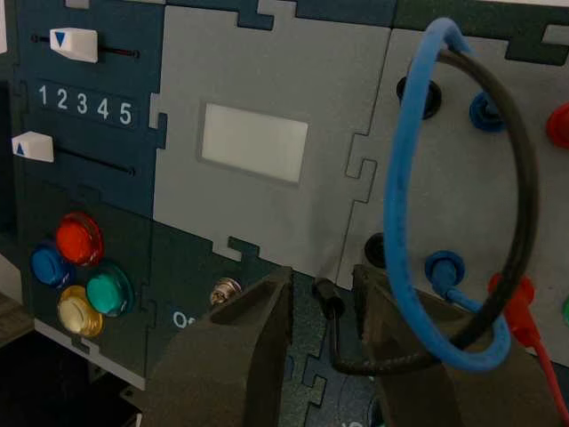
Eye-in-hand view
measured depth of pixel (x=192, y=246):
18.6 centimetres.
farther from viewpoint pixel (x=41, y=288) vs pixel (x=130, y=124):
Pixel (x=41, y=288).
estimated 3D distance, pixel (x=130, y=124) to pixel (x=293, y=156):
8.8 centimetres.
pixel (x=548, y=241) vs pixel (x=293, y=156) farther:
Pixel (x=293, y=156).
